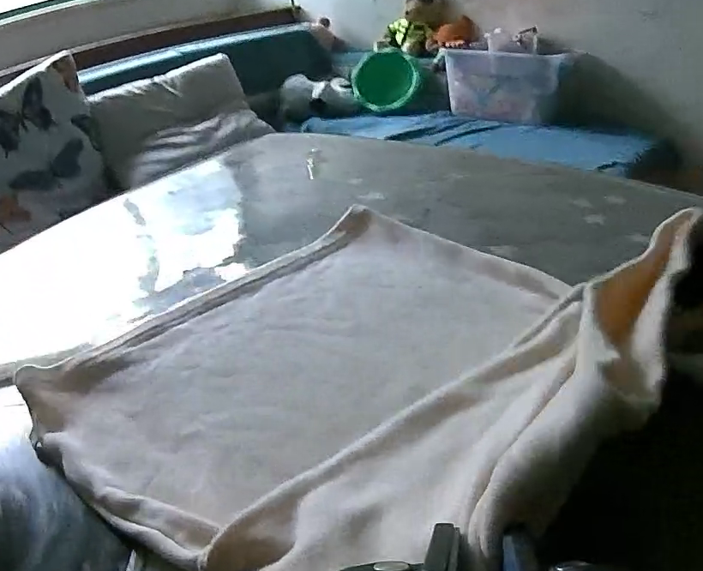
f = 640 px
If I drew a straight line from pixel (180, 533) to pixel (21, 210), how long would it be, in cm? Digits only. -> 172.7
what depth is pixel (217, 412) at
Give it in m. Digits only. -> 0.304
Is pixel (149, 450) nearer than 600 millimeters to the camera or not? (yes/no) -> Yes.
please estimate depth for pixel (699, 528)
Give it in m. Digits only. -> 0.205
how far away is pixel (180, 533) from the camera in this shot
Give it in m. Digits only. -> 0.229
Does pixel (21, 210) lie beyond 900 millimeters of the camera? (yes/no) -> Yes.
